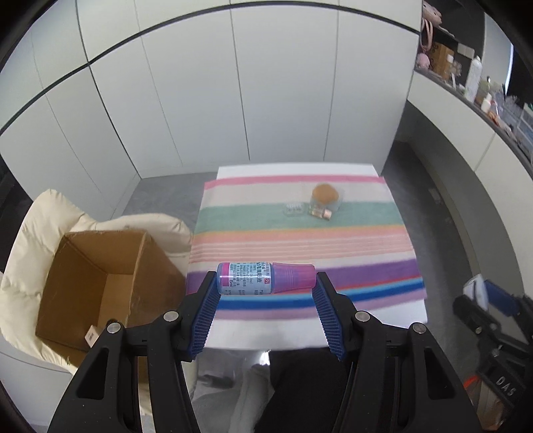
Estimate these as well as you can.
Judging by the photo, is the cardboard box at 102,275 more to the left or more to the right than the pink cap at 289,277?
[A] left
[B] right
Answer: A
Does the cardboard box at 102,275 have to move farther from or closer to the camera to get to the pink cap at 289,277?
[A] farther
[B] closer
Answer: B
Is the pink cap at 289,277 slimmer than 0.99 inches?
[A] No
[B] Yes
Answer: B
